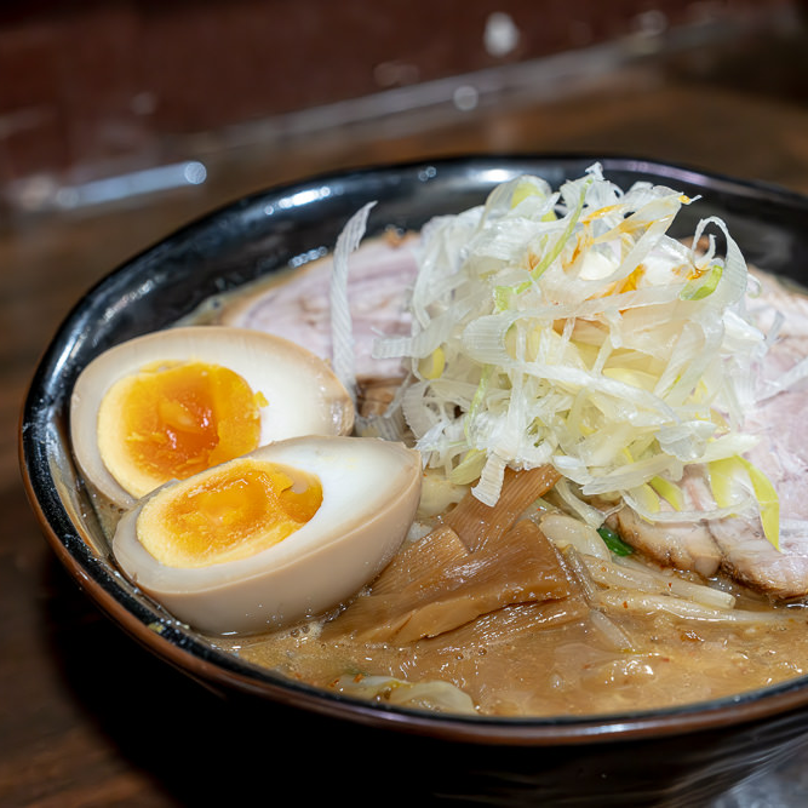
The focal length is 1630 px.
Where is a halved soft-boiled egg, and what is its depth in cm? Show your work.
Location: (273, 532)
Endpoints: (130, 576), (418, 486)
Size in pixels = √((418 - 130)² + (576 - 486)²) = 302 px
True size ≈ 5.8 cm
Distance = focal length · true size / size in pixels = 1630 · 5.8 / 302 = 31.3 cm
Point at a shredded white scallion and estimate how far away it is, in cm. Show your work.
Location: (582, 347)
Endpoints: (338, 248), (741, 412)
Size in pixels = √((741 - 338)² + (412 - 248)²) = 435 px
True size ≈ 9.0 cm
Distance = focal length · true size / size in pixels = 1630 · 9.0 / 435 = 33.7 cm
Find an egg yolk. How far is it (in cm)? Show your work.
Location: (228, 514)
Endpoints: (138, 538), (320, 487)
Size in pixels = √((320 - 138)² + (538 - 487)²) = 189 px
True size ≈ 3.7 cm
Distance = focal length · true size / size in pixels = 1630 · 3.7 / 189 = 31.9 cm
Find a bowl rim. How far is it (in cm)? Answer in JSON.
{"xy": [571, 728], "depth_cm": 27.4}
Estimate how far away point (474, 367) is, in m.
0.343
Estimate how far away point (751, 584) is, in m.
0.326
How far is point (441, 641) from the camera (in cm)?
31.4
